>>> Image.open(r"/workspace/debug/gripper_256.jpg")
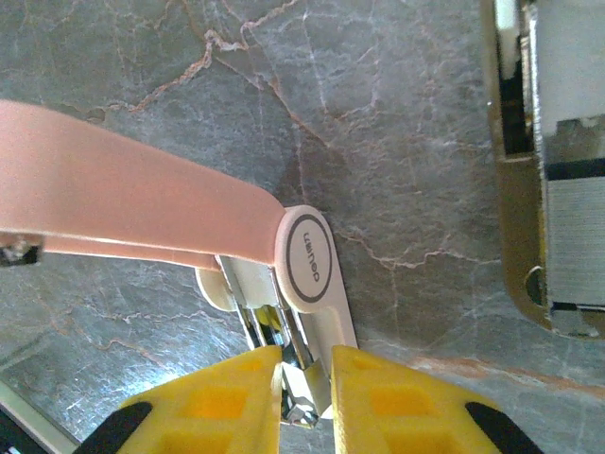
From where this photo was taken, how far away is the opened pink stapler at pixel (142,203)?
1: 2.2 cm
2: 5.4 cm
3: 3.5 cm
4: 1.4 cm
2: 5.4 cm
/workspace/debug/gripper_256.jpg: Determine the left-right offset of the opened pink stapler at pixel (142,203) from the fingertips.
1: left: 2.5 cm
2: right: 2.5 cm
1: left: 2.5 cm
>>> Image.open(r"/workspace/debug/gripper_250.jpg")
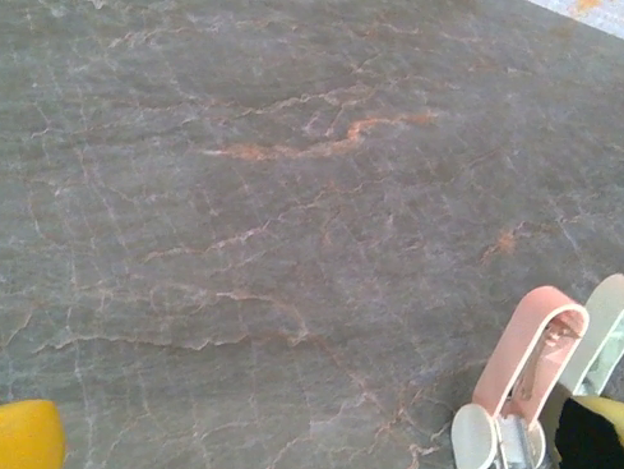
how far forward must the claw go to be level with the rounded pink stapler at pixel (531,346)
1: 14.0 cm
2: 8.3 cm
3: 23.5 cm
2: 8.3 cm
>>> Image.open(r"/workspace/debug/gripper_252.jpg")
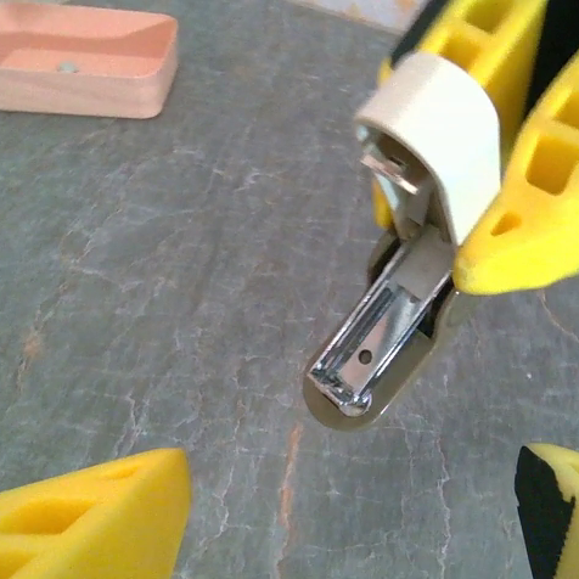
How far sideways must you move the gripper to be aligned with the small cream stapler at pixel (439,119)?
Right: 1.3 cm.
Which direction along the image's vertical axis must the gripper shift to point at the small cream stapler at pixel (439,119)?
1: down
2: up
2: up
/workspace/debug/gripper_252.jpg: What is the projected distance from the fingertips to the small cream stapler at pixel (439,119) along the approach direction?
1.1 cm.
